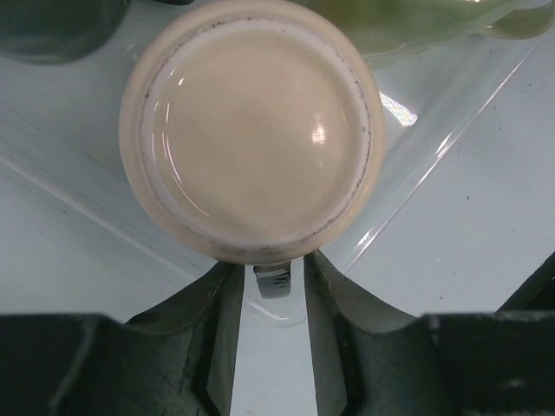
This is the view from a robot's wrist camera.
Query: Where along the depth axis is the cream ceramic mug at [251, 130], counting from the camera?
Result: ~4.2 in
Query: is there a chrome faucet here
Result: No
